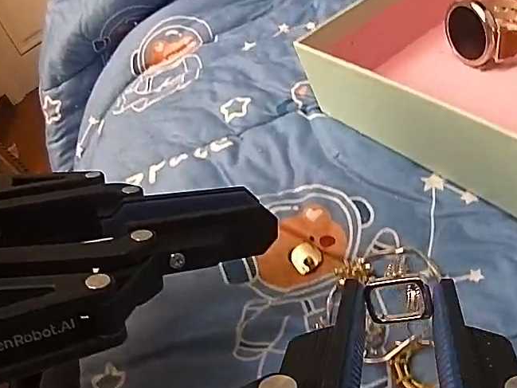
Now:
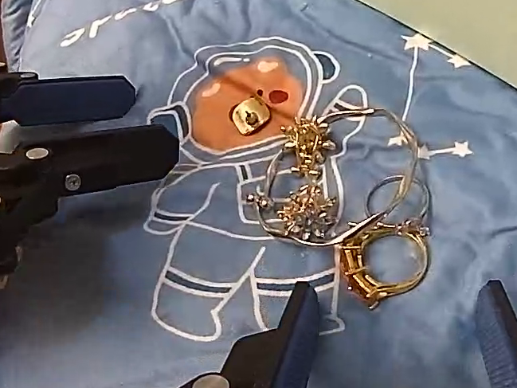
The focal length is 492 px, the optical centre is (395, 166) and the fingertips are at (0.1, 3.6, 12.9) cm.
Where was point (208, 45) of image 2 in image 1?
[260, 194]
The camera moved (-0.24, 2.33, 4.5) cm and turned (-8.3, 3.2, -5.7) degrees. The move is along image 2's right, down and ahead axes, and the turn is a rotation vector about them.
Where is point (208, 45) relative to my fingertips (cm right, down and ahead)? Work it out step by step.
In image 1: (260, 194)
Lens distortion: too large to triangulate
Estimated depth ≈ 19.8 cm
Right of the camera ≈ -8.1 cm
Down from the camera ≈ -5.3 cm
From the fingertips = (right, down, depth) - fingertips = (-8.1, -5.3, 19.8) - (0.1, 3.6, 12.9) = (-8.2, -8.9, 6.9) cm
Between the fingers? no
